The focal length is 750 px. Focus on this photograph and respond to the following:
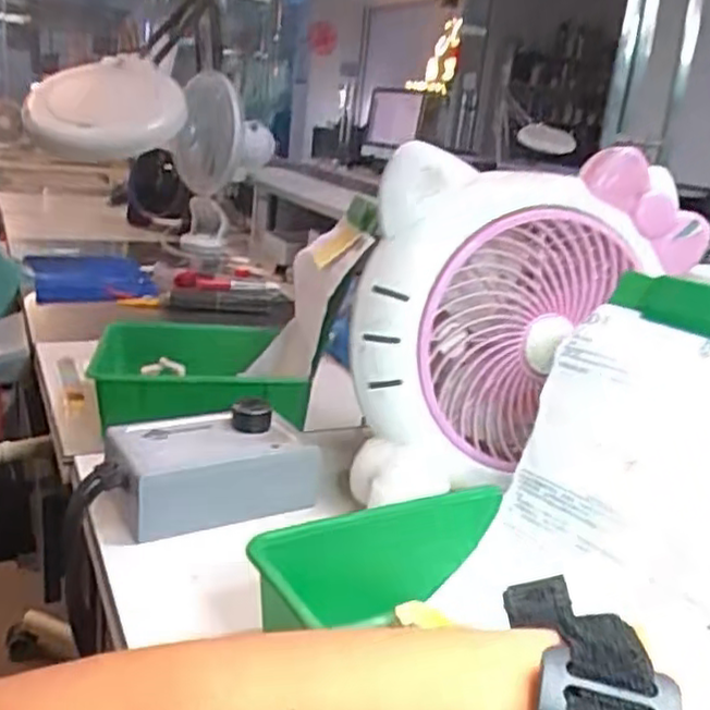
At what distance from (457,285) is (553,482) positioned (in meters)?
0.14

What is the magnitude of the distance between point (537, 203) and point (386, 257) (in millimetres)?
115

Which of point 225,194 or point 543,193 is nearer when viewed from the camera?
point 543,193

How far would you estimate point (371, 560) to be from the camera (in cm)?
40.7

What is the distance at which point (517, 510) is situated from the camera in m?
0.45

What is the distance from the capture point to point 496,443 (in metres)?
0.56

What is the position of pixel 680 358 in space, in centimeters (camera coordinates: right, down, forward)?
(16.7, 0.2, 38.7)

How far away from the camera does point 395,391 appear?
0.51 m

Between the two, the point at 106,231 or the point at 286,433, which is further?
the point at 106,231

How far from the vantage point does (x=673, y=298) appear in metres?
0.40

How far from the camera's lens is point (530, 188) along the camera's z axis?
517mm

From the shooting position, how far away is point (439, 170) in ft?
1.64

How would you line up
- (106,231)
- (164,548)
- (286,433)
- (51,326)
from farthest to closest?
(106,231)
(51,326)
(286,433)
(164,548)

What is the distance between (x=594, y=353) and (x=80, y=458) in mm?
385

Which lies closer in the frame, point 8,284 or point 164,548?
point 164,548

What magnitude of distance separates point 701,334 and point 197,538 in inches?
12.96

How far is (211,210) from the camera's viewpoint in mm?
1445

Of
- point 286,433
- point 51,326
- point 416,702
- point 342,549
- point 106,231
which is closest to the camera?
point 416,702

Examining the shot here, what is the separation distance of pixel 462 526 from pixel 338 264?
264 mm

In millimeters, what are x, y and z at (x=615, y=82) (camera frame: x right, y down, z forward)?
(209, -219, 602)

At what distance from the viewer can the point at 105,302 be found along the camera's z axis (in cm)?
101.2

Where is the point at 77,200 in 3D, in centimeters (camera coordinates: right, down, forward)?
(-72.6, -40.4, 197.0)

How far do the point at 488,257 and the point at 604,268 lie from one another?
9.5 cm
